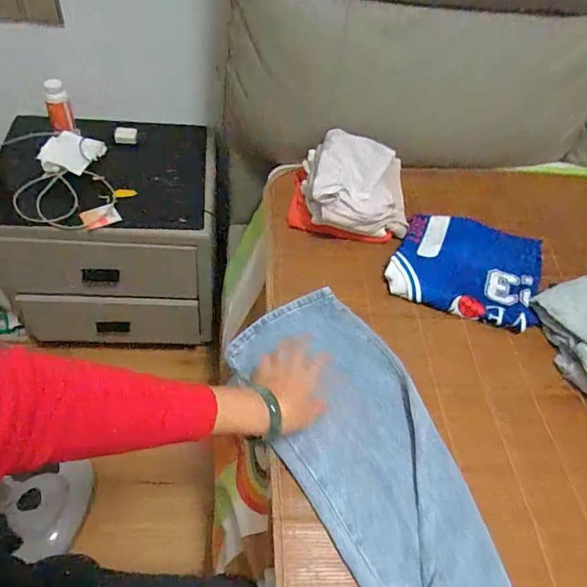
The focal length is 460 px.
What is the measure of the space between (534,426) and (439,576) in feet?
0.835

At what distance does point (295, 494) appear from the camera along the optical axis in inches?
20.21

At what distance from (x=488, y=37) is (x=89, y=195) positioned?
863 mm

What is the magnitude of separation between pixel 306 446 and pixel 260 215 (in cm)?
56.2

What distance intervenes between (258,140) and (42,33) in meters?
0.530

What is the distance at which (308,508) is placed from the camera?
51.0cm

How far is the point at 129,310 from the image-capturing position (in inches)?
42.81

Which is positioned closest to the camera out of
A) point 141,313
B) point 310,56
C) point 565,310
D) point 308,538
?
point 308,538

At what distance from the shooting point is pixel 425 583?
465 mm

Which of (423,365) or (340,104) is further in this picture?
(340,104)

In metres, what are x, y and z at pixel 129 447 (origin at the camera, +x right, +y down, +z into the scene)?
(-0.147, 0.138, 0.400)

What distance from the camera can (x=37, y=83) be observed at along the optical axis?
106.7cm

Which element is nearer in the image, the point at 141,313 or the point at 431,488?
the point at 431,488

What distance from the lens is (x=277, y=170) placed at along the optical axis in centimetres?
97.3

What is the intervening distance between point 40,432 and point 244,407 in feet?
0.604

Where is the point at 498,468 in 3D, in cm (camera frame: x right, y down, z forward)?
(26.2, 22.5, 58.7)

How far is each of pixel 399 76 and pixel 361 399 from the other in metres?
0.732

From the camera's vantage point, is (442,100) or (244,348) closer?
(244,348)

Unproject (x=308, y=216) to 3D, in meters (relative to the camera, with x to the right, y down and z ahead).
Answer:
(0.026, -0.135, 0.827)

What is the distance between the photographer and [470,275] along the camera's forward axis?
2.507 feet

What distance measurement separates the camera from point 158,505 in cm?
99.9

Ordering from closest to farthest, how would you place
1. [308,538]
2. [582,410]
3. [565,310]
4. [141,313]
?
1. [308,538]
2. [582,410]
3. [565,310]
4. [141,313]

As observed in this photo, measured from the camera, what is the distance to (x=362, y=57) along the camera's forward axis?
0.956 metres
